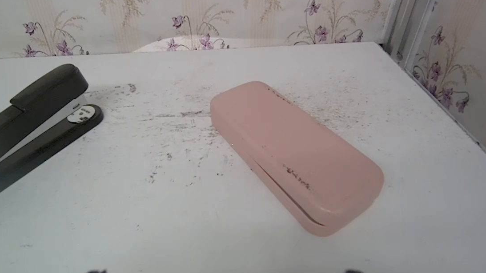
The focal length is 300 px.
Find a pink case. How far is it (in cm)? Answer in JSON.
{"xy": [296, 152], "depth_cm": 24.3}
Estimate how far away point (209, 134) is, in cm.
30.7
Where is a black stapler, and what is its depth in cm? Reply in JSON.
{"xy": [10, 144], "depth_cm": 25.8}
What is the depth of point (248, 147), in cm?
26.0
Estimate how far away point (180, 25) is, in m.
0.480
